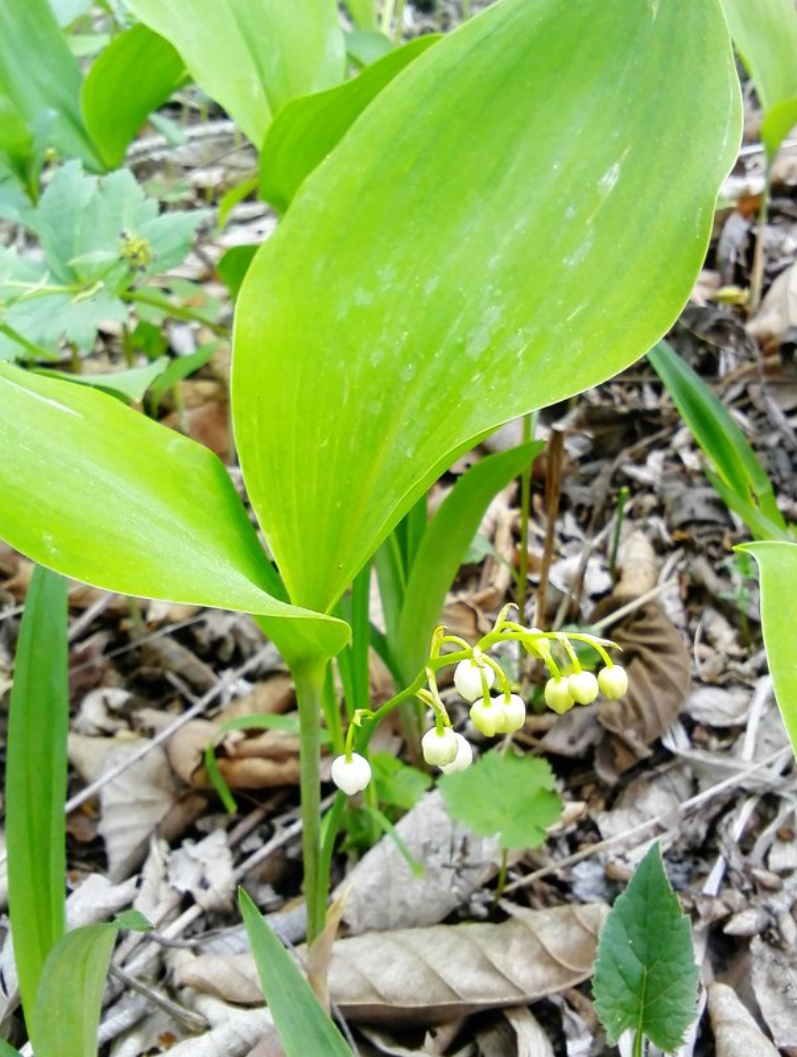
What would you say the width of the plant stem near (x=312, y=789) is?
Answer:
0.4 centimetres
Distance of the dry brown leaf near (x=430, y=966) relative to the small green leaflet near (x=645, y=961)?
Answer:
7.1 centimetres
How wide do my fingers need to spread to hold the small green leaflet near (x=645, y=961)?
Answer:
2.1 centimetres
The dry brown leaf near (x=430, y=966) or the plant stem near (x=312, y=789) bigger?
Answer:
The dry brown leaf
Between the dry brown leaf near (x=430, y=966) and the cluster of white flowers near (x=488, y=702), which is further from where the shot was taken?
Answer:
The dry brown leaf
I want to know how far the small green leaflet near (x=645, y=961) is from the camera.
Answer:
33.2 centimetres
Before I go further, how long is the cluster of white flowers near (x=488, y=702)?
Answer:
5.8 centimetres
